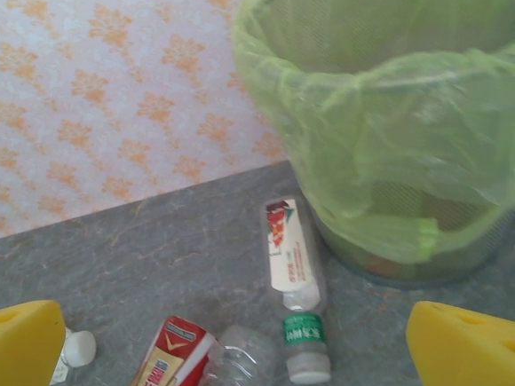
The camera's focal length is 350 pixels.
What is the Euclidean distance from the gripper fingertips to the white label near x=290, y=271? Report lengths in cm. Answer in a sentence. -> The gap from the gripper tips to the white label near x=290, y=271 is around 28.7 centimeters.
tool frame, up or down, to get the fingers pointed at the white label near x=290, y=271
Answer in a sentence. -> In the gripper frame, the vertical direction toward the white label near x=290, y=271 is down.
